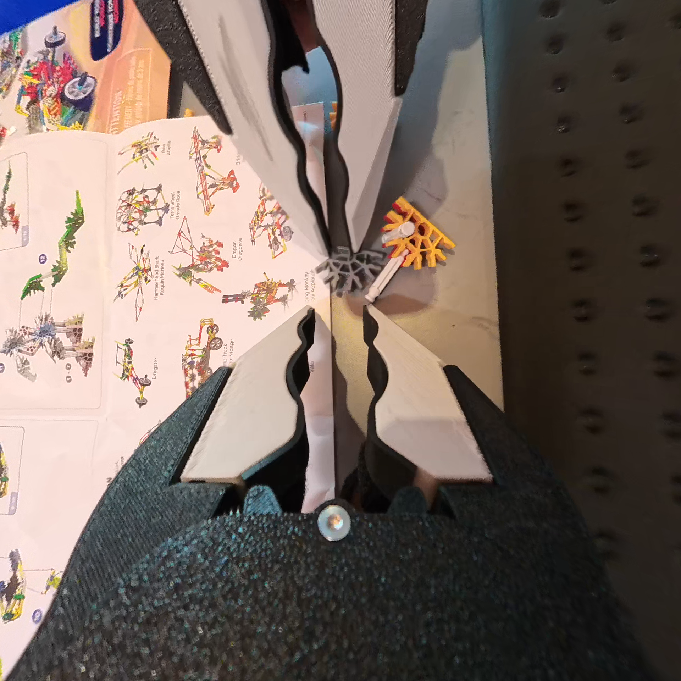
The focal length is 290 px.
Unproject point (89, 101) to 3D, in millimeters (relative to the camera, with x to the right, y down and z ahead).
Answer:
(-191, -181, 217)

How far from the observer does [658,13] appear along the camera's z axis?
0.13 metres

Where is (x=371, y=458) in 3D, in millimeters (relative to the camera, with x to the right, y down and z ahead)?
(8, 31, 75)

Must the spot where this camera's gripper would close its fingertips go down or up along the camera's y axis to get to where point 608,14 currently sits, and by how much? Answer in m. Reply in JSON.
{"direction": "up", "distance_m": 0.136}

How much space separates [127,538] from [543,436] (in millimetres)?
137

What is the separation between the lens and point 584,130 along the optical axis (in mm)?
127

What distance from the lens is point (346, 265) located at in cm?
15.8

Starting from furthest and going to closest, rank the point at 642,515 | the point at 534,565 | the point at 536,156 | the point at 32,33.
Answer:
1. the point at 32,33
2. the point at 536,156
3. the point at 642,515
4. the point at 534,565

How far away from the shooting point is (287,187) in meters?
0.12

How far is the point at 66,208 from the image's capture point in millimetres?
189

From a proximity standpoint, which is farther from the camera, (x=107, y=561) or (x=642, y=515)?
(x=642, y=515)

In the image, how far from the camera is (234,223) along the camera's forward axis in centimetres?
17.5

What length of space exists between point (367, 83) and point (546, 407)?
5.45 inches

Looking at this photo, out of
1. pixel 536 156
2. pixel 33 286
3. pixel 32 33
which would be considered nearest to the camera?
pixel 536 156

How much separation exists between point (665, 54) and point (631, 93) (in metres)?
0.02

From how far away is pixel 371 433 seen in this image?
73mm

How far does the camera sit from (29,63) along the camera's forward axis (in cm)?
24.5

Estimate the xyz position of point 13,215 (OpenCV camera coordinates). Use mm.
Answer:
(-225, -86, 196)

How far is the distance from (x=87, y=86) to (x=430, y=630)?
0.36 meters

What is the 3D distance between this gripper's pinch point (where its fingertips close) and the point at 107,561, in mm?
122

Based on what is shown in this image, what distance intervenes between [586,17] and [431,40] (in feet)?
0.26

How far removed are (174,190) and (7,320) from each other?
0.15 metres

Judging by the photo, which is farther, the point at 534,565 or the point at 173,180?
the point at 173,180

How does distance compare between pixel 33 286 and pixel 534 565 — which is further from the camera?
pixel 33 286

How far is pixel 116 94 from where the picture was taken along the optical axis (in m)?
0.20

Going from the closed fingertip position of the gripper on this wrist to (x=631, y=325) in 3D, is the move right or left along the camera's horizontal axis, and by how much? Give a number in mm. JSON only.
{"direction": "right", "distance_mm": 113}

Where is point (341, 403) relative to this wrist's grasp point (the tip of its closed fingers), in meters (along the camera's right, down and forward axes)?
(0.000, 0.048, -0.001)
